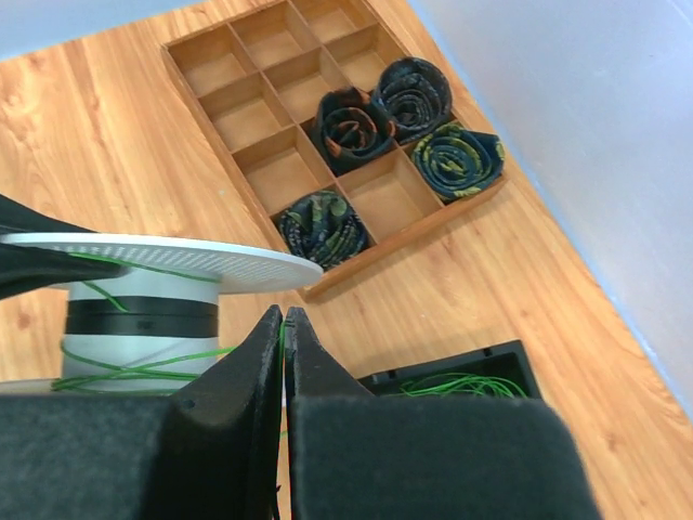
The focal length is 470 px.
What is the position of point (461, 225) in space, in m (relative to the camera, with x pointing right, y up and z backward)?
(0.132, 0.040, -0.554)

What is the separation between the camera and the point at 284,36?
610 millimetres

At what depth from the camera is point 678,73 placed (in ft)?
1.279

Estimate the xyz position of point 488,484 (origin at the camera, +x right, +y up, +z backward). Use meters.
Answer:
(0.009, -0.015, -0.031)

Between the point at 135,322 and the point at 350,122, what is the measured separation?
1.224ft

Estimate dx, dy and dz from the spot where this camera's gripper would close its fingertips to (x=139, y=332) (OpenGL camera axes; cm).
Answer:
(-8.0, -1.6, -6.6)

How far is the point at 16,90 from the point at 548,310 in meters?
0.684

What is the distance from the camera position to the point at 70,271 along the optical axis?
0.180 metres

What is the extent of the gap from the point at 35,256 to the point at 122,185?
15.18 inches

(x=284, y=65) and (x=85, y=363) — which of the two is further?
(x=284, y=65)

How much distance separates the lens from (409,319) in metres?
0.508

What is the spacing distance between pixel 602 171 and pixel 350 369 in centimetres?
32.8

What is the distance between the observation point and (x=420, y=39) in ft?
2.116

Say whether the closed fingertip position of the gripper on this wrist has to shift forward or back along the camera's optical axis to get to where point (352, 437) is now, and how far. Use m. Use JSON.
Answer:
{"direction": "back", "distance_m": 0.116}

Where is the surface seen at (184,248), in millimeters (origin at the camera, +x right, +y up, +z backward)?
(-64, 4, -180)

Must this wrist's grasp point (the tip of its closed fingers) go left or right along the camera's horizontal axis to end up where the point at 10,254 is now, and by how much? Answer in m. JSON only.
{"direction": "left", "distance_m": 0.104}

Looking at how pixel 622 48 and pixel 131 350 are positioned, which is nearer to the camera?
pixel 131 350

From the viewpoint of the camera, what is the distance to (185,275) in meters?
0.226

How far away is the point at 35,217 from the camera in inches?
6.66

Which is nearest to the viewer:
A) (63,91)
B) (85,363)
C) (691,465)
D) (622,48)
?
(85,363)

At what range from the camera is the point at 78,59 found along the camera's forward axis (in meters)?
0.566

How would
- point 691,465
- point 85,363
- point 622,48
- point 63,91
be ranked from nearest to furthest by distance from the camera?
point 85,363 → point 622,48 → point 691,465 → point 63,91

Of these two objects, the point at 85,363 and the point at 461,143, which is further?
the point at 461,143

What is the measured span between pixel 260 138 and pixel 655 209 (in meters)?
0.416

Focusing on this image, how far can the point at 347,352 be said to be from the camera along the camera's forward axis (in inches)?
19.13

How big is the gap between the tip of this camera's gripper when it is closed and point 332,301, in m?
0.356

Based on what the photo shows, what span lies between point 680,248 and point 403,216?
0.857 feet
